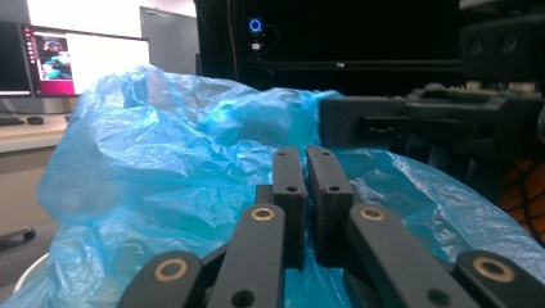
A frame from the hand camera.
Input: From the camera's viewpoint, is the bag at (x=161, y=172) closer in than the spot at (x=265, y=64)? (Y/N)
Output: Y
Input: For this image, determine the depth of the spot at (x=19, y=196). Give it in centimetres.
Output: 117 cm
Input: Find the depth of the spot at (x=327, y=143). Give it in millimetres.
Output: 127 mm
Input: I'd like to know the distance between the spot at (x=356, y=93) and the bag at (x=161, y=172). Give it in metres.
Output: 1.19 m
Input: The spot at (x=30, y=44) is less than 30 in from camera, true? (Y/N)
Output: N
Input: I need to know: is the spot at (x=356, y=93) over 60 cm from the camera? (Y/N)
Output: Y
